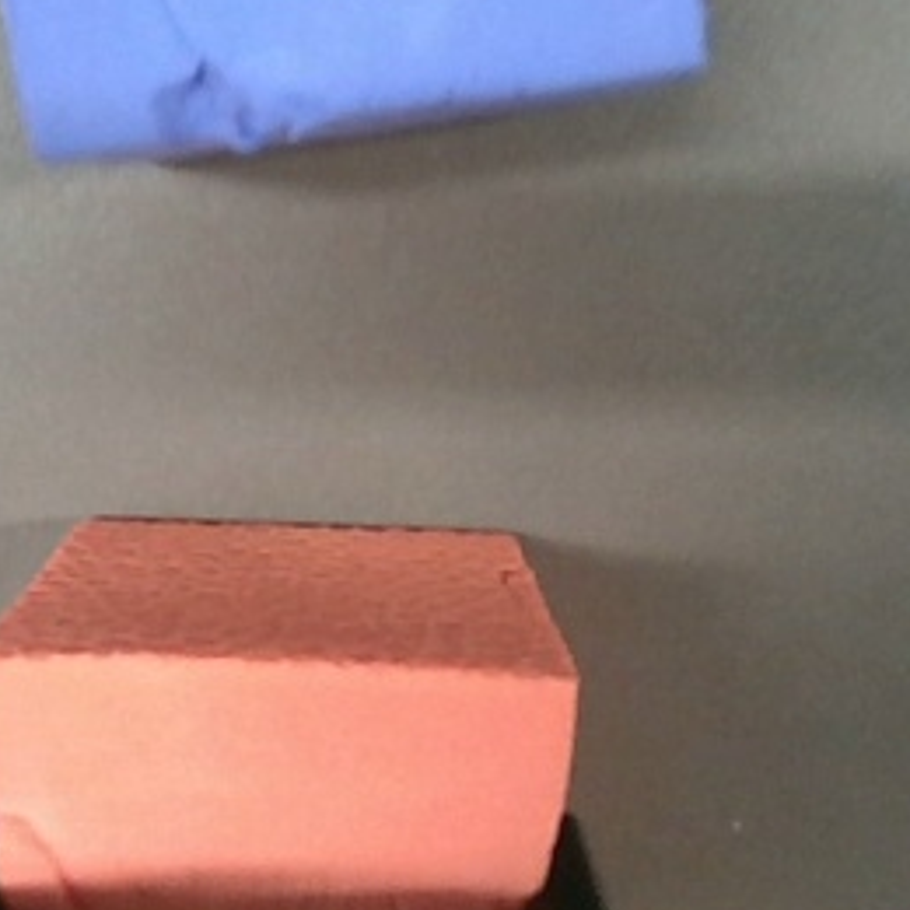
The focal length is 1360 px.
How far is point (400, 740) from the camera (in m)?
0.125
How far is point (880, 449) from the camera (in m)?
0.183
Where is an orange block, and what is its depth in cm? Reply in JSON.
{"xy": [271, 750], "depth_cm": 12.5}
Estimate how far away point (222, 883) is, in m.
0.128
